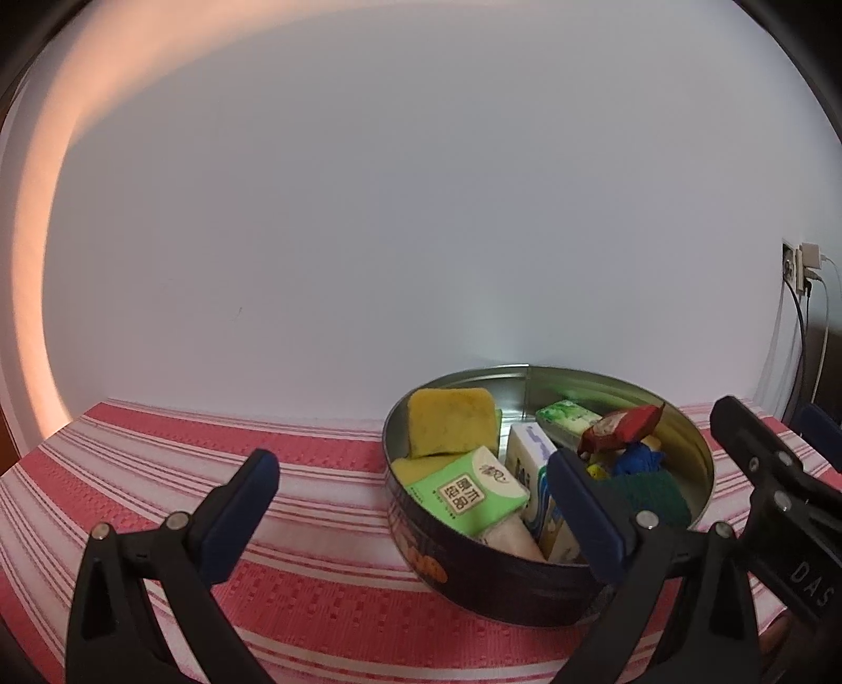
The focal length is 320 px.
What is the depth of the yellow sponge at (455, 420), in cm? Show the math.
True size ≈ 8.1 cm
Endpoints: (407, 424), (498, 417)
Apparent size = √((498 − 407)² + (424 − 417)²) = 91 px
Depth = focal length × true size / apparent size = 320 × 8.1 / 91 = 28.5 cm
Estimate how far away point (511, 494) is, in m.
0.203
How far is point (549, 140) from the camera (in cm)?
25.7
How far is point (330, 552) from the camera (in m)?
0.218
